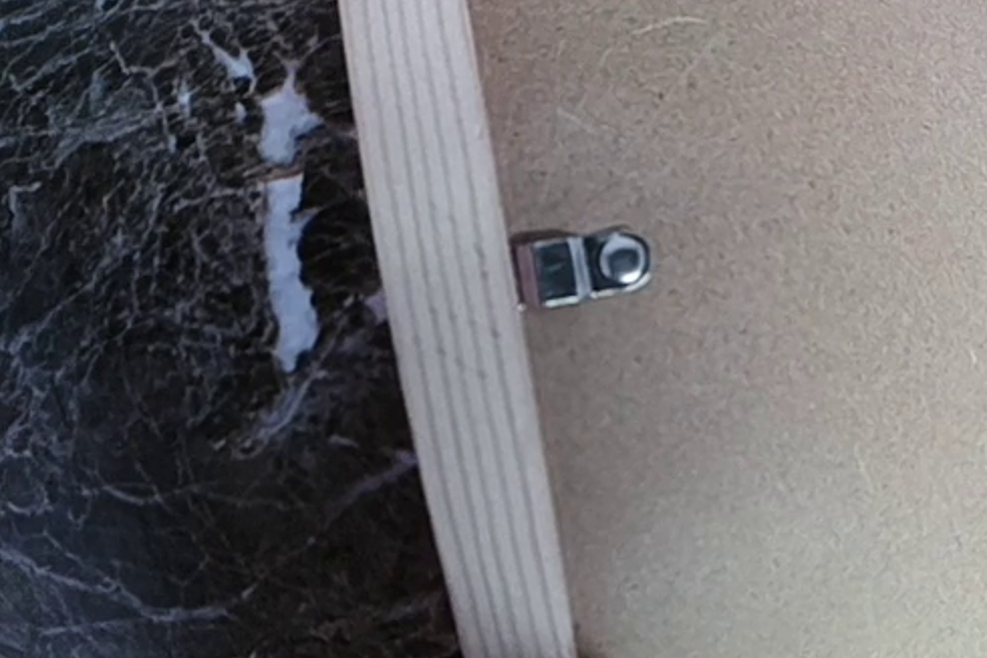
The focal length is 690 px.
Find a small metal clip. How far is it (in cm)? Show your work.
Location: (565, 268)
Endpoints: (517, 272), (652, 262)
Size in pixels = sqrt((652 - 517)^2 + (272 - 262)^2) = 135 px
Actual size: about 1.9 cm
Distance from the camera = focal length * actual size / size in pixels = 690 * 1.9 / 135 = 9.7 cm
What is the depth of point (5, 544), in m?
0.083
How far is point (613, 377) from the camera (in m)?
0.098
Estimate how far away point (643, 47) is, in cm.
9.5
